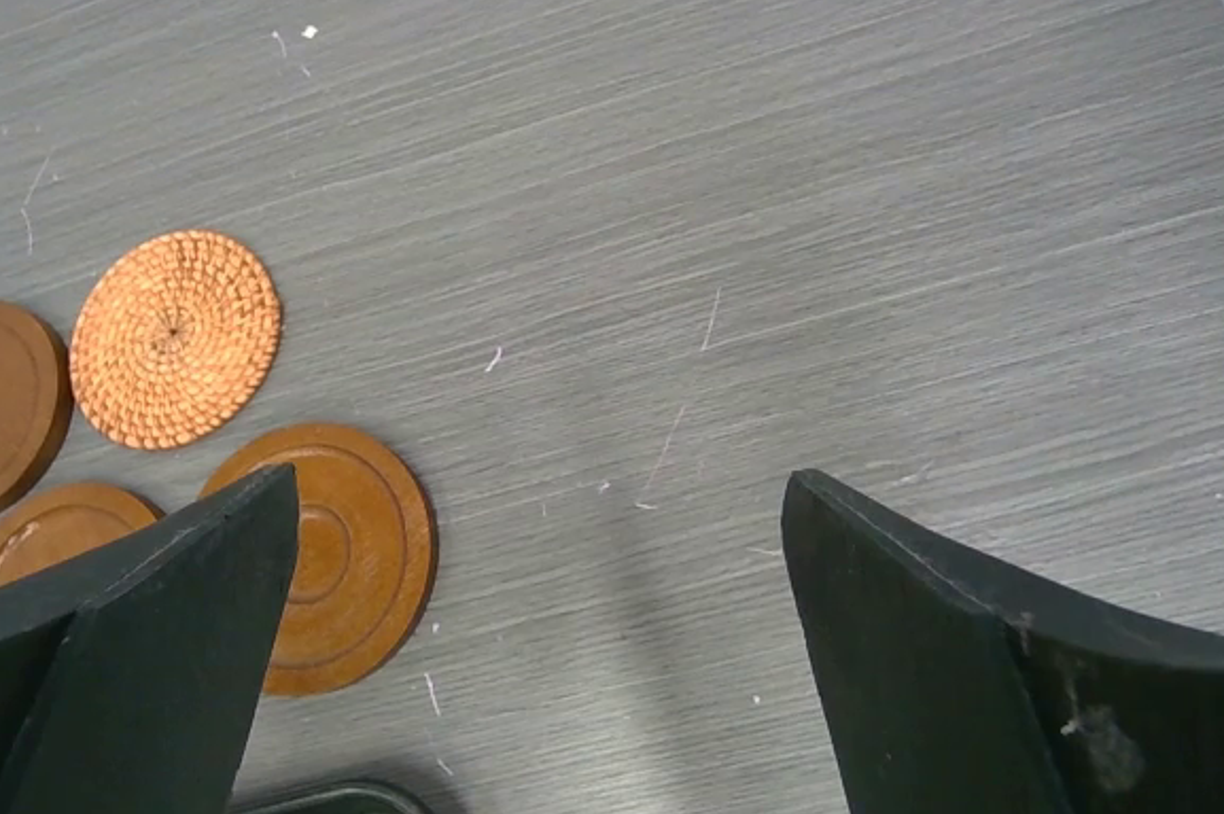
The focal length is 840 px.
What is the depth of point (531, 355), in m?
0.353
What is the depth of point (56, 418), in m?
0.380
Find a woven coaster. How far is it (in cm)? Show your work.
Pixel: (181, 323)
Endpoints: (91, 422), (255, 258)
Span in the image = sqrt((255 - 91)**2 + (422 - 258)**2) = 232 px
Physical span ~ 10.5 cm
Distance from the camera = focal length * physical span / span in the image = 840 * 10.5 / 232 = 38.0 cm
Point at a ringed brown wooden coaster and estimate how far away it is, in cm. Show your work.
Pixel: (370, 545)
Endpoints: (293, 427), (370, 670)
Span in the image = sqrt((370 - 293)**2 + (670 - 427)**2) = 255 px
Physical span ~ 10.4 cm
Distance from the camera = focal length * physical span / span in the image = 840 * 10.4 / 255 = 34.3 cm
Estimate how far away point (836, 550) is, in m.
0.121
